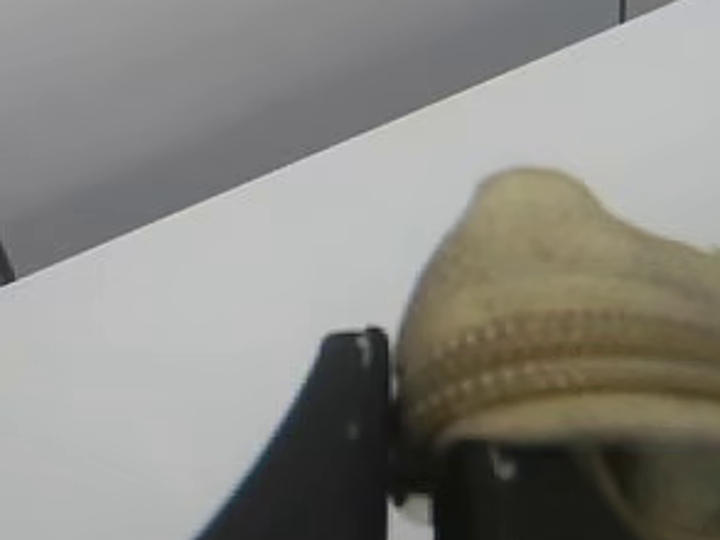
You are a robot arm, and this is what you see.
What's the distance to the spot at pixel (288, 254) from the camera position? A rough figure will do. Tell me briefly.
Close to 47 centimetres.
what is distance between the spot at pixel (352, 150) and the spot at pixel (288, 254)
A rough figure will do. Tell me briefly.
It's about 6 centimetres.
What's the range from the camera to the spot at pixel (87, 148)? A rough figure will do. Tell me briefly.
Estimated at 56 centimetres.
Nearer to camera: the spot at pixel (195, 82), or the spot at pixel (224, 268)? Tell me briefly.
The spot at pixel (224, 268) is closer.
Does the spot at pixel (529, 92) appear deeper in the image than the spot at pixel (266, 425)?
yes
If you stretched a string from the spot at pixel (195, 82) straight to the spot at pixel (266, 425), how long would it be? A rough figure will do. Tell me briefly.
It's about 21 centimetres.
What's the camera depth reading for the spot at pixel (352, 150)? A rough figure will do. Tell me briefly.
The spot at pixel (352, 150) sits about 51 centimetres away.
Distance, the spot at pixel (87, 148) to the spot at pixel (224, 268)? A rough figure will do. Tell me briefly.
I'd say 13 centimetres.
